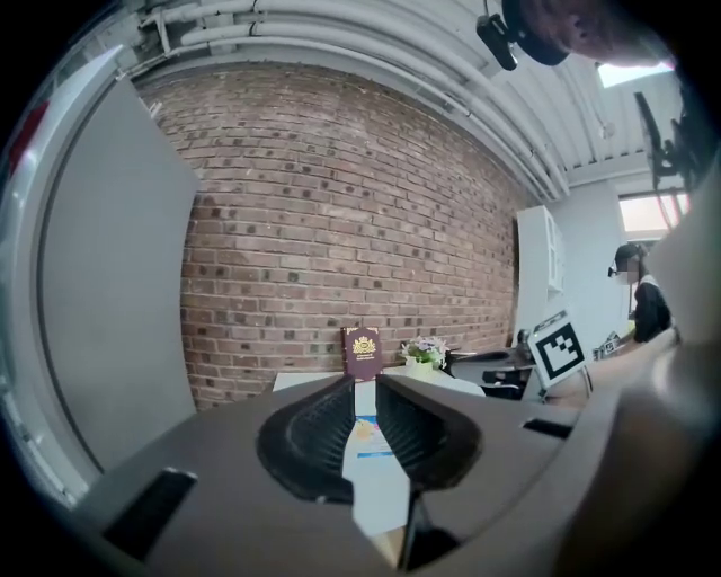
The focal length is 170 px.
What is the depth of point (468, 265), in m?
0.956
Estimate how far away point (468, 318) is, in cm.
97.3
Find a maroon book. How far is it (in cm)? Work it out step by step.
Location: (362, 342)
Edges: (359, 327), (365, 379)
Size in the image = sqrt((365 - 359)**2 + (379 - 327)**2) = 52 px
Actual size ~ 21.1 cm
Depth = focal length * actual size / size in the image = 170 * 21.1 / 52 = 69.0 cm
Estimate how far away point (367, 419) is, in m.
0.420
